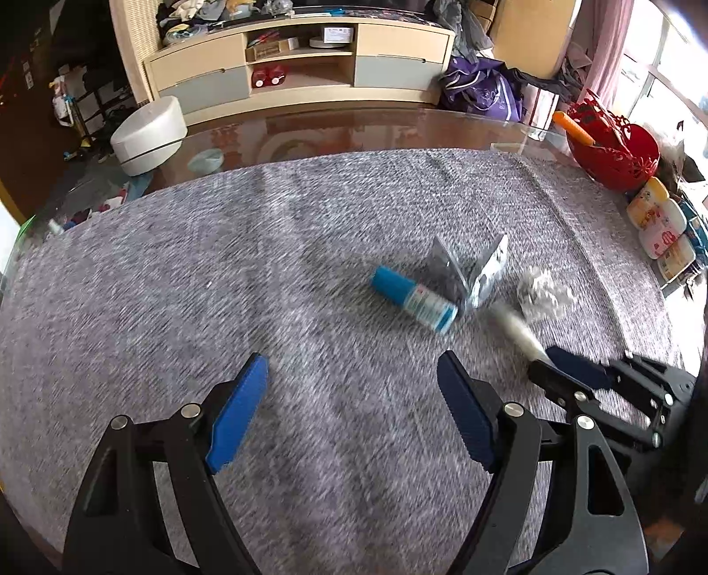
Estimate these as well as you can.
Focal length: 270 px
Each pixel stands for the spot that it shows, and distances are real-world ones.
Distance (the spot at (267, 166), the spot at (249, 213)) = 2.6 in
true distance the spot at (375, 163) to the spot at (347, 402) = 8.4 in
depth at the spot at (347, 402) = 5.7 in
the spot at (267, 166) compared to the spot at (249, 213), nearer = the spot at (249, 213)
the spot at (446, 77) camera range = 41.0 in
